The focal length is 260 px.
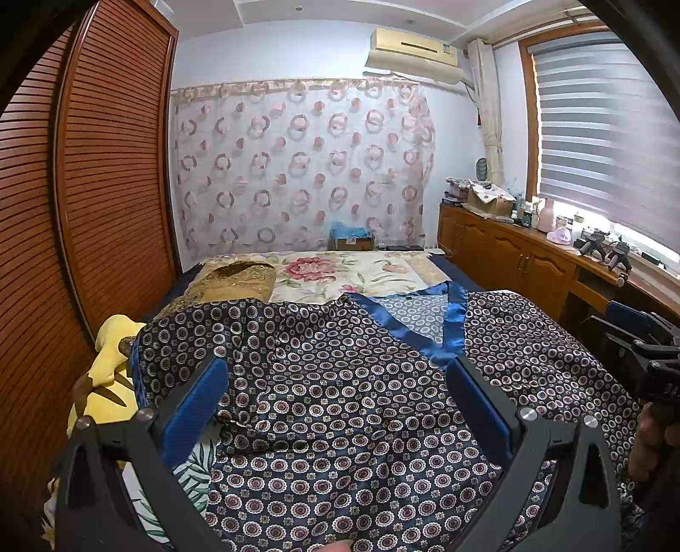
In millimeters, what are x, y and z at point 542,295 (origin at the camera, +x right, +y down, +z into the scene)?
(1148, 77, 1130)

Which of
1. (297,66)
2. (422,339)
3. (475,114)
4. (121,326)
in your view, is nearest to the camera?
(422,339)

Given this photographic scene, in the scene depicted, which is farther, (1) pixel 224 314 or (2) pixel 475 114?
(2) pixel 475 114

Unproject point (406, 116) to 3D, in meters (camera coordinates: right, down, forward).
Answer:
(0.582, -1.394, 1.823)

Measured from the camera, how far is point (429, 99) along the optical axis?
177.7cm

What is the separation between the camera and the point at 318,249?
2202 mm

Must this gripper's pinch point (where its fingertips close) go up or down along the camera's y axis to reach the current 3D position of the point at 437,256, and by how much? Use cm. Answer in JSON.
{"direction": "up", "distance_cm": 19.2}

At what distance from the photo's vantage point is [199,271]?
1.194 metres

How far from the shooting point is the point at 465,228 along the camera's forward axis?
1.879 metres

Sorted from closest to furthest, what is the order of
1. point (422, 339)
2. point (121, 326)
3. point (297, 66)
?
point (422, 339) → point (121, 326) → point (297, 66)

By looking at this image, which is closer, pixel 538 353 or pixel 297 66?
pixel 538 353

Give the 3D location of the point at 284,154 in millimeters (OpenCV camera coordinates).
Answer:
(-410, -1001, 1852)

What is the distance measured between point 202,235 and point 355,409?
2157mm

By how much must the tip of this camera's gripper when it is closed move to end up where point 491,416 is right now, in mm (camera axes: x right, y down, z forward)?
(49, 8, -66)

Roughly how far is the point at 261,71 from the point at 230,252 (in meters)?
1.566

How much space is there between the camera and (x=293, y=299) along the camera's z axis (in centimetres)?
102.9

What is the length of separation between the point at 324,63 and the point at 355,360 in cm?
224.9

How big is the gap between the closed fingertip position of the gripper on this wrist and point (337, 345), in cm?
22.4

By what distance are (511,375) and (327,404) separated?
9.58 inches

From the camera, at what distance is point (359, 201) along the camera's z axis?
209.0 centimetres

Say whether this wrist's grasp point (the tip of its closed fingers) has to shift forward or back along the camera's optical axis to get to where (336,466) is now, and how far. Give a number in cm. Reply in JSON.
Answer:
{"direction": "forward", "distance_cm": 5.8}

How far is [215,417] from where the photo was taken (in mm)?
202

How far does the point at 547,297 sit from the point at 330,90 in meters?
2.095

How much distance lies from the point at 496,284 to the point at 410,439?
169.6 centimetres

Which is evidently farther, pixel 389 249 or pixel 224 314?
pixel 389 249

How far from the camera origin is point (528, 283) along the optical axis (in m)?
1.240

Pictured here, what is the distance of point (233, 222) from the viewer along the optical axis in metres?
1.992
